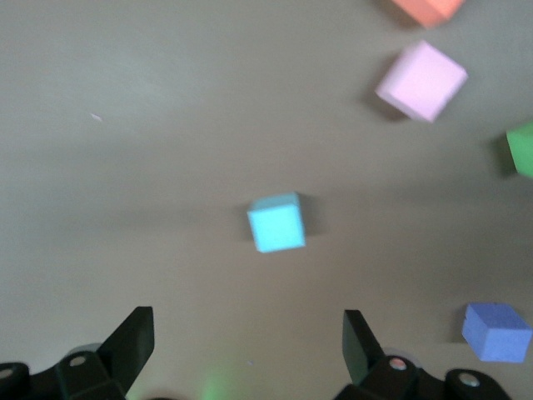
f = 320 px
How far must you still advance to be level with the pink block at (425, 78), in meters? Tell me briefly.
0.207 m from the fingertips.

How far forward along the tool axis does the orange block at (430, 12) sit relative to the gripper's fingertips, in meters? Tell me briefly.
It's 0.211 m.

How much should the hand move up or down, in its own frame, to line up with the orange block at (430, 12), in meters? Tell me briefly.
Move 0.254 m up.

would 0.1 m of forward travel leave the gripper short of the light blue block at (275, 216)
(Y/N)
Y.

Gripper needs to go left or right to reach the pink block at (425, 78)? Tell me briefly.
Right.

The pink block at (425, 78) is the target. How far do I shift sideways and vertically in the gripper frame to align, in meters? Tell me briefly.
Shift 0.182 m right and 0.183 m up.

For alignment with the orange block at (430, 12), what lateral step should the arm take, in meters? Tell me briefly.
Probably 0.187 m right.

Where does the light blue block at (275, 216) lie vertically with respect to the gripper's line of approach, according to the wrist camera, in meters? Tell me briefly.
You need 0.023 m up.

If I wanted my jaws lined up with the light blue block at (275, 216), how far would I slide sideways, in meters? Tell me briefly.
Something like 0.018 m right.

